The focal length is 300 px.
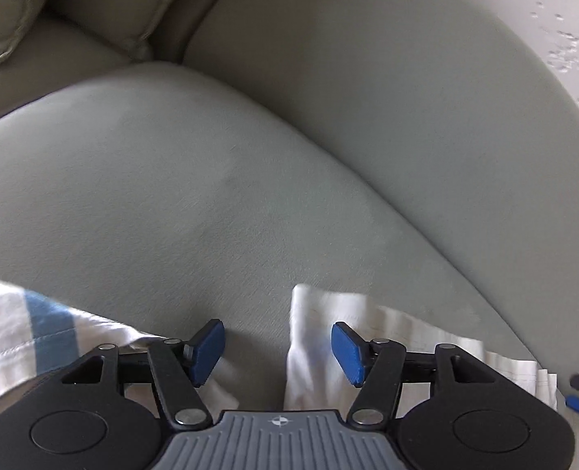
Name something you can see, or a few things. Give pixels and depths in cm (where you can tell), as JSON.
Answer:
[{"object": "sofa seat", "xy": [156, 174], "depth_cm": 19.7}, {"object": "blue-and-white striped garment", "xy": [13, 336]}]

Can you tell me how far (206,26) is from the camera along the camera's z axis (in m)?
0.336

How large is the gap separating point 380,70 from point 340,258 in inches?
8.98

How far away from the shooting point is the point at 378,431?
53 mm

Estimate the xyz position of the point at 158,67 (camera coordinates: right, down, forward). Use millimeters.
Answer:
(-152, -201, 293)

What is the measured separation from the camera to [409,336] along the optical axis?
21.4 cm

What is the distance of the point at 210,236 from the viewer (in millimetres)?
188

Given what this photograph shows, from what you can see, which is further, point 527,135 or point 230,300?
point 527,135

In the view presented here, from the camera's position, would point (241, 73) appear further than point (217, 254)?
Yes

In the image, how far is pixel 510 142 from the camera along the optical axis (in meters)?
0.273

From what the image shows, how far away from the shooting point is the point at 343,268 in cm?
22.4

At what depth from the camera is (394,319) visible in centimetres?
21.6

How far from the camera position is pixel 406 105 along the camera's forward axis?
0.303 m

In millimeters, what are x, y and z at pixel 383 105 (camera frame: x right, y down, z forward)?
(106, -148, 312)

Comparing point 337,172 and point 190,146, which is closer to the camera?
point 190,146

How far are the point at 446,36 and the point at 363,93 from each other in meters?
0.130

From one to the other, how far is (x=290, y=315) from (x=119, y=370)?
11.9 cm

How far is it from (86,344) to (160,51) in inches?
15.87
